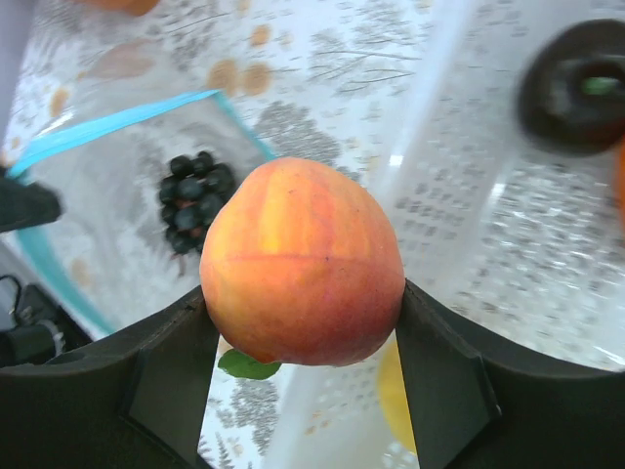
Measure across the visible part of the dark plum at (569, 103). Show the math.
Real size ≈ 5.7 cm
Opposite edges: (569, 28), (569, 152)
Size in pixels = 152 - 28 = 124 px
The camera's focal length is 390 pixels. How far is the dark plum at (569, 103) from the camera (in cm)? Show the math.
Depth = focal length · real size / size in pixels = 390 · 5.7 / 124 = 17.9 cm
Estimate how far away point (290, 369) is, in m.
0.327
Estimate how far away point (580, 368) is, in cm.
6.8
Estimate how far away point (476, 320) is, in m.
0.251
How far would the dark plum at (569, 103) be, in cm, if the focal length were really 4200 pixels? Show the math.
Depth = focal length · real size / size in pixels = 4200 · 5.7 / 124 = 193.1 cm
